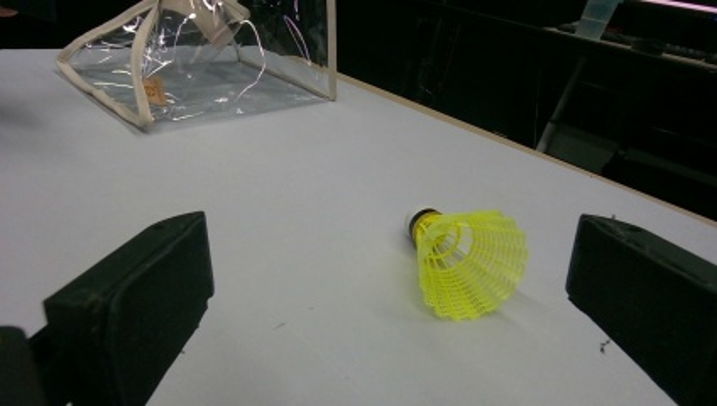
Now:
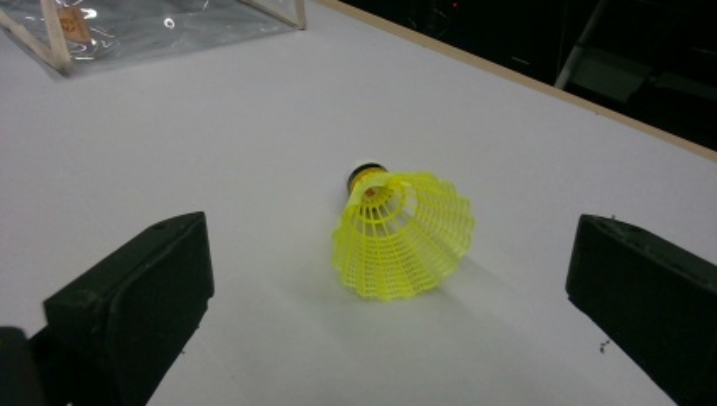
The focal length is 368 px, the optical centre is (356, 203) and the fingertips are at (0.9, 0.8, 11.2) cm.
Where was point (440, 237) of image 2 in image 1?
[495, 268]
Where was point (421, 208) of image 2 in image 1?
[476, 245]
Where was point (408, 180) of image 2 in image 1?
[467, 220]
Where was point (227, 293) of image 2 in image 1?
[325, 312]
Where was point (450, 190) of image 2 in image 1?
[510, 226]
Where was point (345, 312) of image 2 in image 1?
[425, 328]
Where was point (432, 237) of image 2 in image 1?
[487, 268]
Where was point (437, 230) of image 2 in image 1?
[492, 262]
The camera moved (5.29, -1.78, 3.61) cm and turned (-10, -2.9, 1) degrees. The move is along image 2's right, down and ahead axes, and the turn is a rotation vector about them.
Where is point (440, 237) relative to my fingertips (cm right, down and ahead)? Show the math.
Match in image 1: (495, 268)
Lens distortion: small
Corrected for the turn = (495, 268) rotated by (10, 2.9, -1) degrees = (515, 201)
Parallax in x = 515 - 440 = 75 px
Pixels from centre = 515 - 356 = 159 px
Depth = (focal length × move right - pixels from centre × move ahead) / parallax = (368 × 5.29 - 159 × 3.61) / 75 = (1946.72 - 573.99) / 75 = 1372.73 / 75 = 18.3 cm
Right of the camera = (x - centre x) × depth / focal length = (440 - 356) × 18.3 / 368 = 4.2 cm
Down from the camera = (y - centre y) × depth / focal length = (237 - 203) × 18.3 / 368 = 1.7 cm
From the fingertips = (right, down, depth) - fingertips = (4.2, 1.7, 18.3) - (0.9, 0.8, 11.2) = (3.3, 0.9, 7.1) cm
Between the fingers? no
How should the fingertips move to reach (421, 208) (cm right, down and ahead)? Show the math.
Match in image 1: (476, 245)
Lens distortion: small
Corrected for the turn = (476, 245) rotated by (10, 2.9, -1) degrees = (497, 178)
Parallax in x = 497 - 421 = 76 px
Pixels from centre = 497 - 356 = 141 px
Depth = (focal length × move right - pixels from centre × move ahead) / parallax = (368 × 5.29 - 141 × 3.61) / 76 = (1946.72 - 509.01) / 76 = 1437.71 / 76 = 18.9 cm
Right of the camera = (x - centre x) × depth / focal length = (421 - 356) × 18.9 / 368 = 3.3 cm
Down from the camera = (y - centre y) × depth / focal length = (208 - 203) × 18.9 / 368 = 0.3 cm
From the fingertips = (right, down, depth) - fingertips = (3.3, 0.3, 18.9) - (0.9, 0.8, 11.2) = (2.4, -0.5, 7.7) cm
Between the fingers? no
